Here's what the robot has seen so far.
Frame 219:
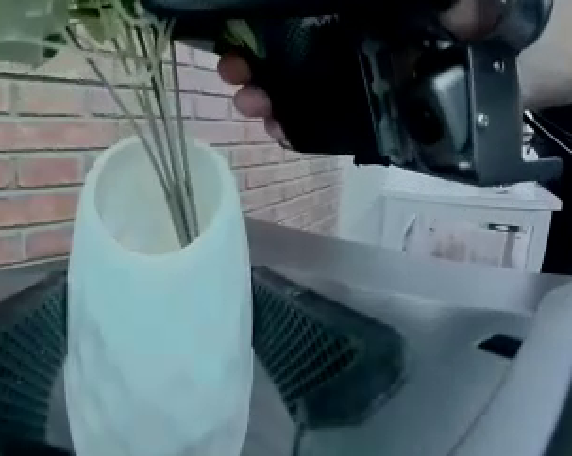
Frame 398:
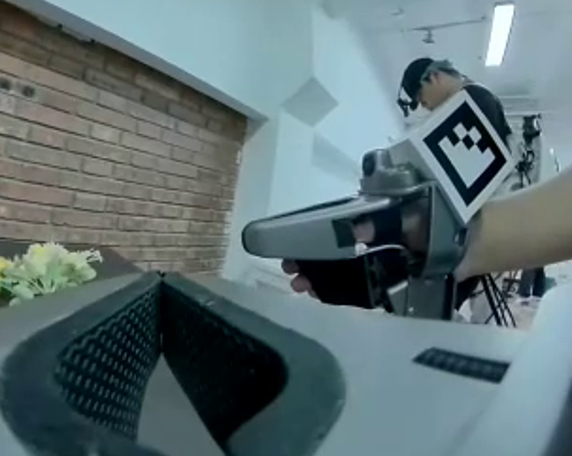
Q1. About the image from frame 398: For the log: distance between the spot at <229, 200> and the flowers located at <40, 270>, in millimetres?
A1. 1104 mm

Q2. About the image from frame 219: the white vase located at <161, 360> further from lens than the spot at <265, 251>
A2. No

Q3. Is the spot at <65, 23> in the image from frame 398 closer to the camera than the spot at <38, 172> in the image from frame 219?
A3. No

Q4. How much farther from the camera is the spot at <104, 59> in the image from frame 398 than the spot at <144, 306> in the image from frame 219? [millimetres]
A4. 593 mm

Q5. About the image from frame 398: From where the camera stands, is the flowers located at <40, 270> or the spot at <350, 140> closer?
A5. The flowers located at <40, 270>

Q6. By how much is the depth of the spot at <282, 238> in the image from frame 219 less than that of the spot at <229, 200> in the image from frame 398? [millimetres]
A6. 819 mm

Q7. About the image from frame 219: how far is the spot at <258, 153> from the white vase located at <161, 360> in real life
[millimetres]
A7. 729 mm

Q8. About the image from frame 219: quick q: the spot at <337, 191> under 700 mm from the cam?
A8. No

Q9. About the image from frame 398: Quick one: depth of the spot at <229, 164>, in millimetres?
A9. 1382 mm

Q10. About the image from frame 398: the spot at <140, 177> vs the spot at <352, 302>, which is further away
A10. The spot at <140, 177>

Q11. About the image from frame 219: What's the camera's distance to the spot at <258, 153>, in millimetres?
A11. 774 mm

